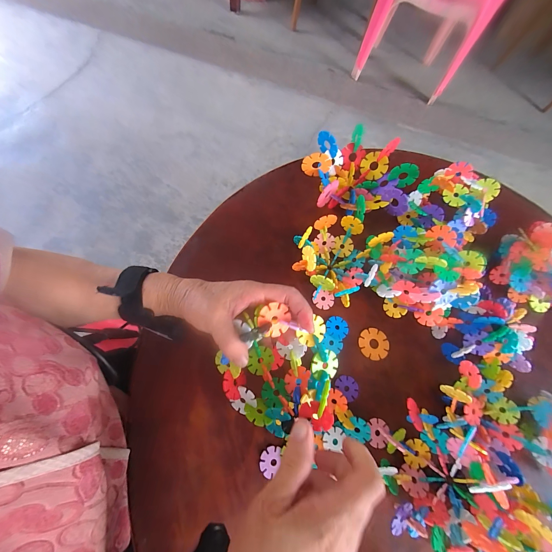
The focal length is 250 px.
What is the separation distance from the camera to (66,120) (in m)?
1.060

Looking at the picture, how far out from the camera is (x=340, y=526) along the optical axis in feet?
0.528

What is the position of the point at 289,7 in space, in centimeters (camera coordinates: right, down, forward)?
(7.5, -145.6, 137.8)

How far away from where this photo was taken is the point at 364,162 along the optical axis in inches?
16.70

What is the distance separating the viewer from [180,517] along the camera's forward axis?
0.270 meters

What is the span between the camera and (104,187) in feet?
3.244

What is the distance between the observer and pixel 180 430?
29.5 centimetres

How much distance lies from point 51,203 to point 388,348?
1222 millimetres

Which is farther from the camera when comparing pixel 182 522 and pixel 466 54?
pixel 466 54

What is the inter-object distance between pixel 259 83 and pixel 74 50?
0.865 m

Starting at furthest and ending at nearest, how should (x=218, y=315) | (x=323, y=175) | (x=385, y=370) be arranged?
(x=323, y=175), (x=385, y=370), (x=218, y=315)

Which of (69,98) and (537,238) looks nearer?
(537,238)

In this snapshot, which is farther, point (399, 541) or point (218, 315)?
point (399, 541)

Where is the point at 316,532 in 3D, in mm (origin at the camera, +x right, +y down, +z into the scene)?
(25, 158, 157)

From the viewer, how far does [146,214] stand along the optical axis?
38.11 inches

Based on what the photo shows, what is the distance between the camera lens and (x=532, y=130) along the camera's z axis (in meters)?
1.284

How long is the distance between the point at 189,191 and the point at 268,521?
1.051 meters

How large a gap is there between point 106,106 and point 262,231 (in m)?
1.243

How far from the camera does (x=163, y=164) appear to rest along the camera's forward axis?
1052 mm

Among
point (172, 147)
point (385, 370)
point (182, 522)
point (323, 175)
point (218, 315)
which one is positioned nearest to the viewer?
point (218, 315)

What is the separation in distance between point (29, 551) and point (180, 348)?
188 mm

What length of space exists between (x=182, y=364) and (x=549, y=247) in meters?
0.508

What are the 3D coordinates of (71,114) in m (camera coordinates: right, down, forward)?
(-0.868, -0.684, 1.076)
